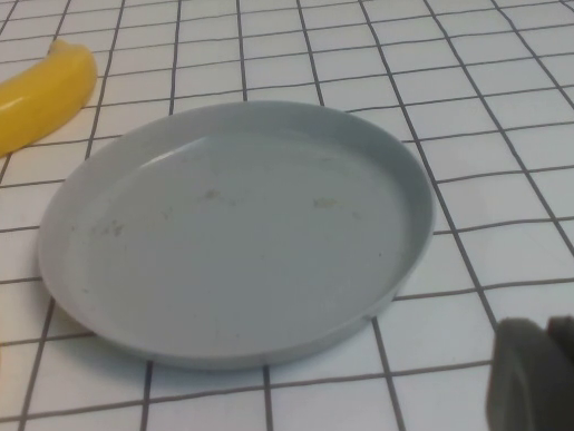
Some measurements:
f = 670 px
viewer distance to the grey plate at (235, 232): 33.0 centimetres.
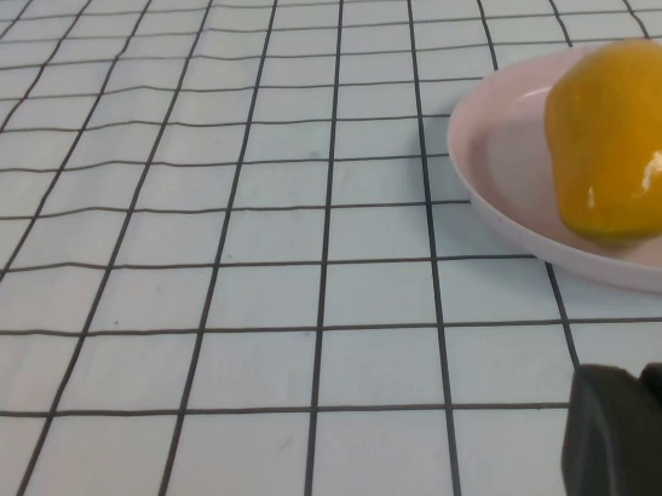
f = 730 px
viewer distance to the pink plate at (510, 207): 34.5 centimetres.
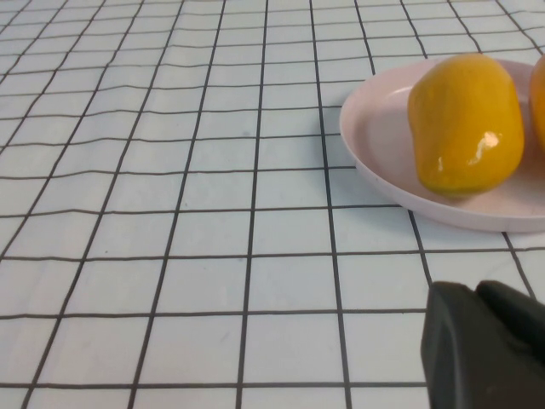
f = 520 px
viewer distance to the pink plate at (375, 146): 36.8 centimetres.
